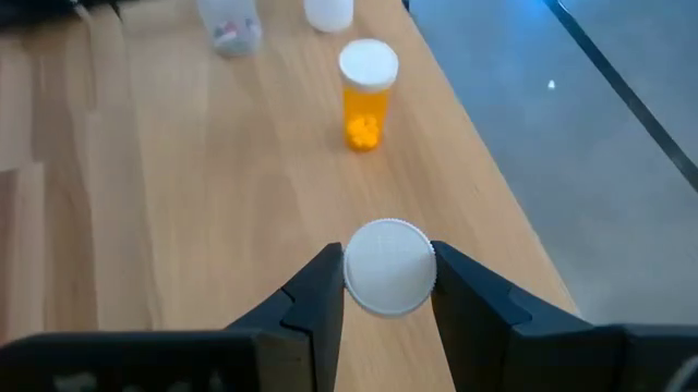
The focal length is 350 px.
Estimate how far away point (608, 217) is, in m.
1.267
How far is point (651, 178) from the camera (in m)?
1.339
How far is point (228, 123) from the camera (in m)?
0.213
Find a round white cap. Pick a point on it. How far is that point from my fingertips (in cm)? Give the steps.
Where the fingertips would meet: at (390, 257), depth: about 10.9 cm
Round white cap: at (388, 267), depth: about 9.6 cm
Ahead = object depth - fingertip depth = 9.6 - 10.9 = -1.3 cm
Right of the fingertips: about -0.2 cm
Down from the fingertips: about 0.1 cm
Total distance = sqrt(ahead^2 + right^2 + down^2) = sqrt((-1.3)^2 + (-0.2)^2 + 0.1^2) = 1.3 cm
